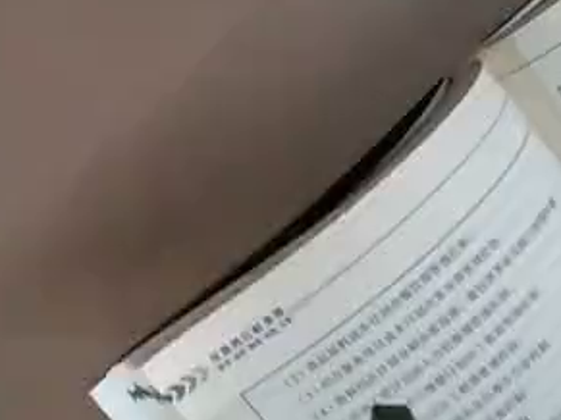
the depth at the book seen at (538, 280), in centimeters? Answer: 22.4cm
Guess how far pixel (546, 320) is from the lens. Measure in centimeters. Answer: 22.5cm
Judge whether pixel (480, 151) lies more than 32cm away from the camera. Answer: no
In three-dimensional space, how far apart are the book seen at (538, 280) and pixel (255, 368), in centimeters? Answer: 8.5cm
